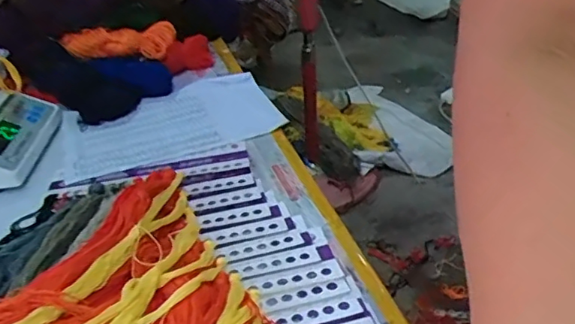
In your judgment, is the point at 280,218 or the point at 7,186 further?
the point at 7,186

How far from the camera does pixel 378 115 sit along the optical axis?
7.105 ft

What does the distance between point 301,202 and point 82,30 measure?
1.852ft

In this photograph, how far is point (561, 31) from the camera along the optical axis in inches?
9.73

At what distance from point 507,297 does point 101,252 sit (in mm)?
371

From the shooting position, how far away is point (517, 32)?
25.1 cm

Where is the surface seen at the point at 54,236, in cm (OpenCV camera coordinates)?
(-23.8, 7.6, 58.6)

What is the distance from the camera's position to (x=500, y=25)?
257mm

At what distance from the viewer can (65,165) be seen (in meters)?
0.756

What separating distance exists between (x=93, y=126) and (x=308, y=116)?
0.987m

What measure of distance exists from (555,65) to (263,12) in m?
2.388

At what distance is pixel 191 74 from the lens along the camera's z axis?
1006mm

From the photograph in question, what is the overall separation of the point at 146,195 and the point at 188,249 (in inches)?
3.88

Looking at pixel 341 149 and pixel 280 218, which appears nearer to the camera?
pixel 280 218

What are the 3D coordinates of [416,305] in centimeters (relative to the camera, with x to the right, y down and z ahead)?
(30.4, 33.8, 135.8)

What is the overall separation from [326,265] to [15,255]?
30.6 centimetres

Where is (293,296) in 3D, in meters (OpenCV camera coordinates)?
(0.006, 0.117, 0.499)

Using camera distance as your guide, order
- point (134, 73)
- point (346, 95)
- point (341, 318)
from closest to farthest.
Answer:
point (341, 318) < point (134, 73) < point (346, 95)

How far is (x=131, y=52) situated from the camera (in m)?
0.998

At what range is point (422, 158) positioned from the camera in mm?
1904

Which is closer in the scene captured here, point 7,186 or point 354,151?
point 7,186

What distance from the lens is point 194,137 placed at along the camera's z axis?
80.9 centimetres

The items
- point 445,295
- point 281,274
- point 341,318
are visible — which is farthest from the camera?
point 445,295
